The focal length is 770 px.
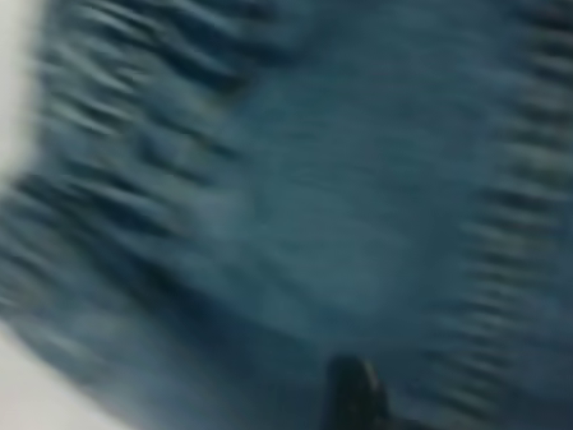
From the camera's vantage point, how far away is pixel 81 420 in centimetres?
25.5

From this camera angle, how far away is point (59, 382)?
0.254 metres

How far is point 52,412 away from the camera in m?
0.258

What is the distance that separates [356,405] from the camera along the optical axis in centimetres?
10.8

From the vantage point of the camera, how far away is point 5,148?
23.7 centimetres

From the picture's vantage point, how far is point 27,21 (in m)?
0.227

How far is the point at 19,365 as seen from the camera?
25.9cm
